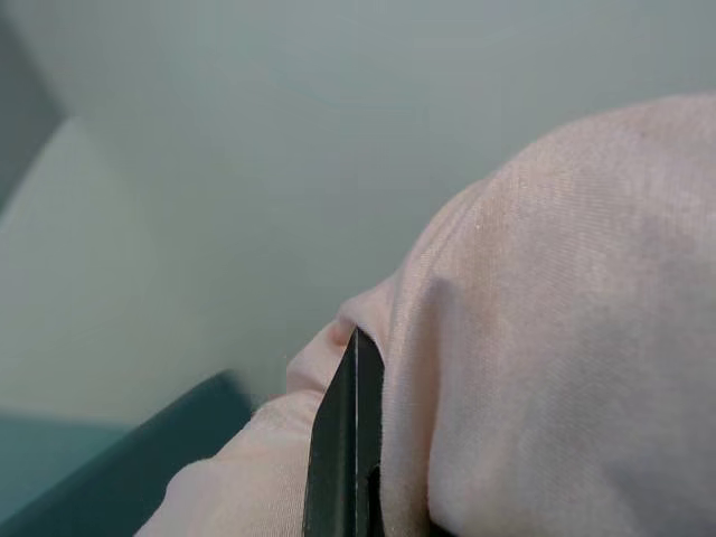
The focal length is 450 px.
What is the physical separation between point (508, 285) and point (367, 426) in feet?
0.098

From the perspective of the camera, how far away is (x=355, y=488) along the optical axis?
0.063m

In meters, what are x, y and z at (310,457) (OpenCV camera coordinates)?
(-0.008, 0.031, 0.073)

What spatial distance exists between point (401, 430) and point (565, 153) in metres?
0.047

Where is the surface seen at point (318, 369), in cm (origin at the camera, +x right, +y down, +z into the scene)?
(-1.1, 3.0, 12.6)

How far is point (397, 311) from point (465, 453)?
0.076ft

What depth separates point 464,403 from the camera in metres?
0.065

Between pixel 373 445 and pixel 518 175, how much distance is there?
4.6 centimetres

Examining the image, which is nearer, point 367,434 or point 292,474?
point 367,434

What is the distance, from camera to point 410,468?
66 millimetres

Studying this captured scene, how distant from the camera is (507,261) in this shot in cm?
6.4

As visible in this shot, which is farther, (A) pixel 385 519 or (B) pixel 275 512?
(B) pixel 275 512

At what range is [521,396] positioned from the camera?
59 millimetres

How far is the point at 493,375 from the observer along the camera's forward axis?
0.204 ft

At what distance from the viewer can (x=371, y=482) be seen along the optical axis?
0.211ft

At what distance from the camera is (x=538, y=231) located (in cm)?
6.3

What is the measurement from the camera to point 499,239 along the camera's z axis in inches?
2.59

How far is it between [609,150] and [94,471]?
3.498 ft

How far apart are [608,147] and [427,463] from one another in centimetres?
5.3

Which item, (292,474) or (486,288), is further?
(292,474)

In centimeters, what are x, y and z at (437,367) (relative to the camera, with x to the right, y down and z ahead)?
(1.2, 1.6, 6.9)
